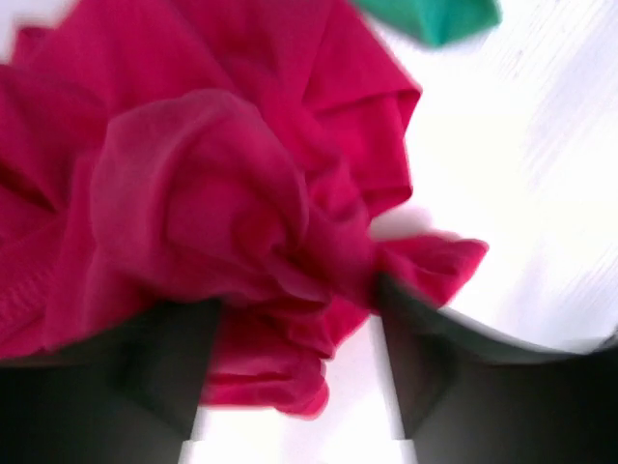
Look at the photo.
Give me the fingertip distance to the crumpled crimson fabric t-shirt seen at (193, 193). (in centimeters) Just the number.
5.9
